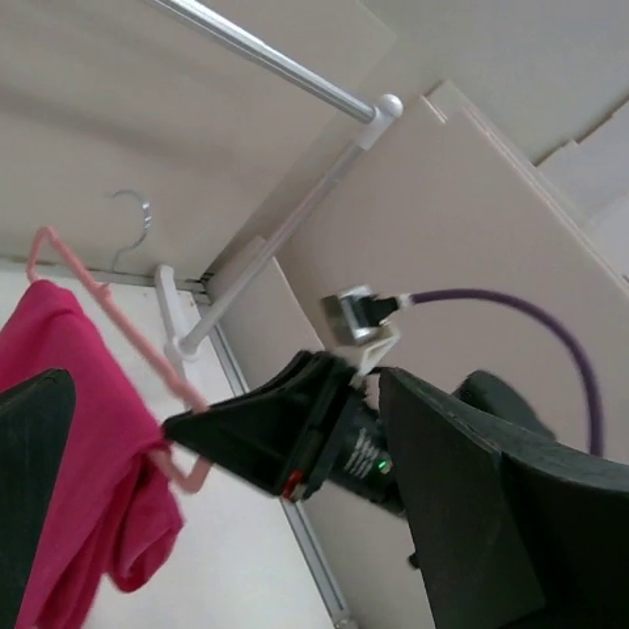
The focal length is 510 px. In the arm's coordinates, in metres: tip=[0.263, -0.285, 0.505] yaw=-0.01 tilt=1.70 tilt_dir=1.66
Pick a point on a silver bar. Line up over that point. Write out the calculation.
Silver bar: at (283, 68)
Where the gripper would land: below the image
Error right in the image ~ 0.048 m
Error up in the image ~ 0.398 m
Image right, in the arm's axes = (cos(yaw), sin(yaw)) = (cos(-0.01), sin(-0.01)) = (1.000, -0.010)
Image up, in the arm's axes = (-sin(yaw), cos(yaw)) = (0.010, 1.000)
Move = error right * image right + error up * image up = 0.048 * (1.000, -0.010) + 0.398 * (0.010, 1.000) = (0.052, 0.398) m
Target = tip + move = (0.263, -0.285) + (0.052, 0.398) = (0.315, 0.113) m
Distance to move = sqrt(0.052**2 + 0.398**2) = 0.401 m
Lined up before moving (within 0.02 m)? 0.401 >= 0.02, so no
